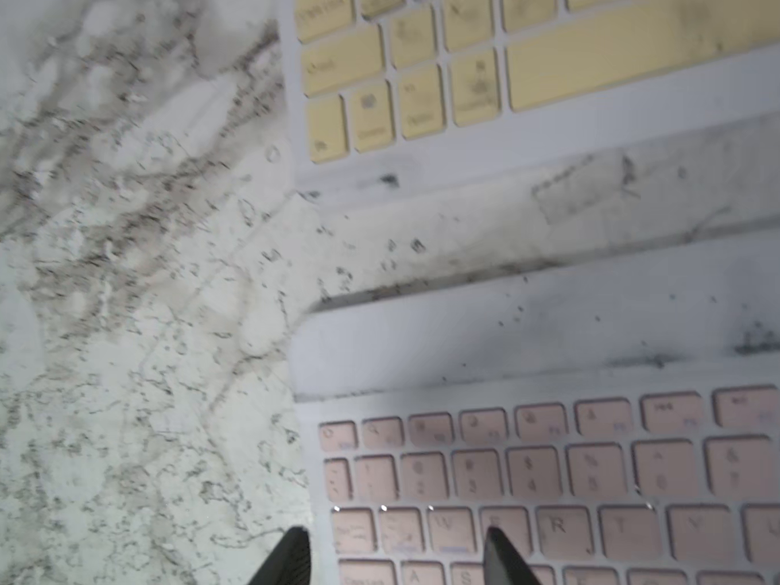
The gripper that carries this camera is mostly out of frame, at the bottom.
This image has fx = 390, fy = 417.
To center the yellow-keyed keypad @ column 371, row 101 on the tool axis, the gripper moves 1.0 cm to the left and 9.5 cm up.
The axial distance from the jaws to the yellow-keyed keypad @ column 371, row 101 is 8.9 cm.
